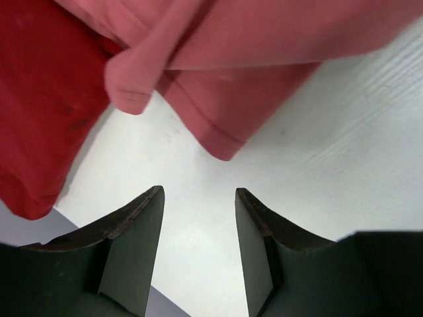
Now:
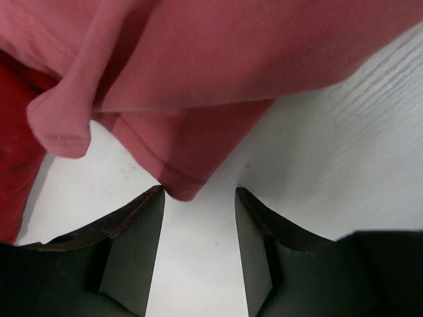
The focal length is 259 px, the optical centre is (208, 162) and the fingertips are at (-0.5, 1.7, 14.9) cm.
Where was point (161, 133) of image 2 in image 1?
[212, 96]
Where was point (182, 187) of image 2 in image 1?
[224, 147]
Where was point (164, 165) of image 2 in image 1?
[211, 125]
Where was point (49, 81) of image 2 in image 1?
[118, 47]
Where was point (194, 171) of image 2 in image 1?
[236, 132]
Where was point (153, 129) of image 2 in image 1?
[204, 94]
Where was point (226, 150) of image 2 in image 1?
[267, 115]
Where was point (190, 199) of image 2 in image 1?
[229, 158]
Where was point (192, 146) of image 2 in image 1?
[237, 111]
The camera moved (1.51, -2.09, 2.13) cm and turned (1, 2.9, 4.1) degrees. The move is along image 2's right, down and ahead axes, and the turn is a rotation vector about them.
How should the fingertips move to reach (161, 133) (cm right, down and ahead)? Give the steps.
Match in image 1: (212, 96)
Lens distortion: small
Without the rotation = (212, 96) rotated by (-1, -2.9, -4.1) degrees = (194, 101)
Disparity in x = 194 - 161 = 33 px
Pixels from centre = 194 - 208 = -14 px
Depth = (focal length × move right - pixels from centre × move ahead) / disparity = (259 × 1.51 - (-14) × 2.13) / 33 = (391.09 - (-29.82)) / 33 = 420.91 / 33 = 12.8 cm
Right of the camera = (x - centre x) × depth / focal length = (161 - 208) × 12.8 / 259 = -2.3 cm
Down from the camera = (y - centre y) × depth / focal length = (133 - 162) × 12.8 / 259 = -1.4 cm
Offset = (right, down, depth) - fingertips = (-2.3, -1.4, 12.8) - (-0.5, 1.7, 14.9) = (-1.8, -3.1, -2.1) cm
Would closing now pinch that exact spot? no
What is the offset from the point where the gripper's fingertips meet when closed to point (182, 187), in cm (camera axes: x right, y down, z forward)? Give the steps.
Match in image 1: (224, 147)
Lens distortion: small
Without the rotation = (224, 147) rotated by (-1, -2.9, -4.1) degrees = (210, 151)
Disparity in y = 151 - 187 = -36 px
Pixels from centre = 151 - 162 = -11 px
Depth = (focal length × move down - pixels from centre × move ahead) / disparity = (259 × (-2.09) - (-11) × 2.13) / (-36) = (-541.31 - (-23.43)) / (-36) = -517.88 / (-36) = 14.4 cm
Right of the camera = (x - centre x) × depth / focal length = (182 - 208) × 14.4 / 259 = -1.4 cm
Down from the camera = (y - centre y) × depth / focal length = (187 - 162) × 14.4 / 259 = 1.4 cm
Offset = (right, down, depth) - fingertips = (-1.4, 1.4, 14.4) - (-0.5, 1.7, 14.9) = (-0.9, -0.3, -0.5) cm
Would closing now pinch that exact spot? yes
